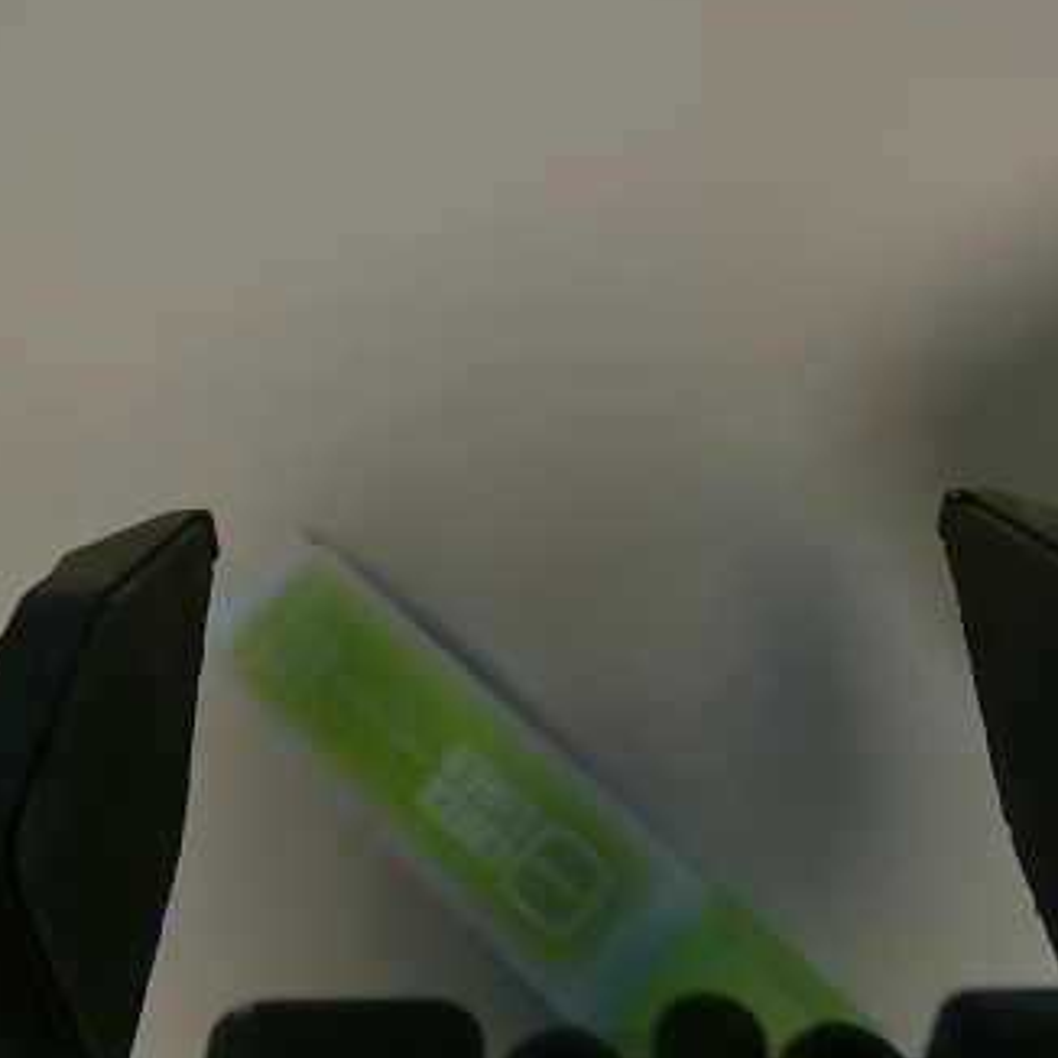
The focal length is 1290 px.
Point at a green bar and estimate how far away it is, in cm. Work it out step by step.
Location: (494, 799)
Edges: (461, 912), (585, 771)
Size in the image = sqrt((585 - 461)**2 + (912 - 771)**2) = 188 px
Real size ~ 2.5 cm
Distance from the camera = focal length * real size / size in the image = 1290 * 2.5 / 188 = 17.2 cm
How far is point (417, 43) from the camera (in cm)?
22.2
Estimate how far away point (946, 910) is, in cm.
17.0
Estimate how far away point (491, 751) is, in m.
0.177
